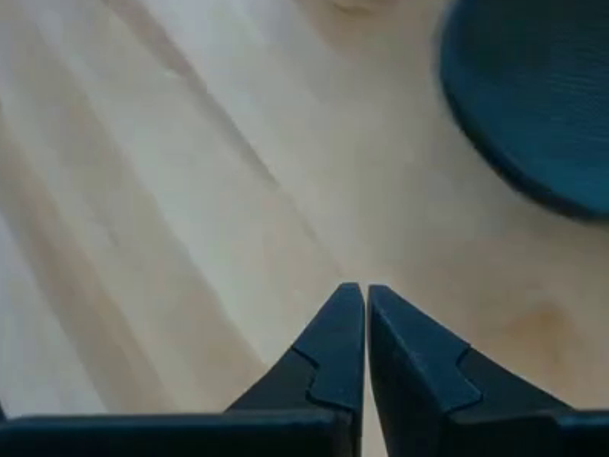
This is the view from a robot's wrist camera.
Estimate how far the point at (x=36, y=388) lies from the point at (x=405, y=224) in the physical scene. (Unit: centimeters) Tell me briefly. Answer: I'd say 18.7 centimeters.
what is distance of the point at (x=32, y=89) to the camera
(Unit: centimeters) Tell me briefly. Answer: Maybe 22.6 centimeters.
In this picture, how far from the camera is the point at (x=289, y=286)? (Unit: centimeters) Tell me briefly. Answer: The camera is 16.4 centimeters from the point at (x=289, y=286).
how far between the point at (x=32, y=89) and the point at (x=410, y=147)
(Unit: centimeters) Tell me briefly. Answer: It comes to 17.7 centimeters.
Estimate the true distance between the point at (x=441, y=189) and the point at (x=556, y=157). (Unit: centimeters) Tell me briefly. Answer: Approximately 3.1 centimeters.
Which one is more distant from the lens: the point at (x=556, y=157) or the point at (x=441, y=189)? Tell me briefly. Answer: The point at (x=441, y=189) is deeper.
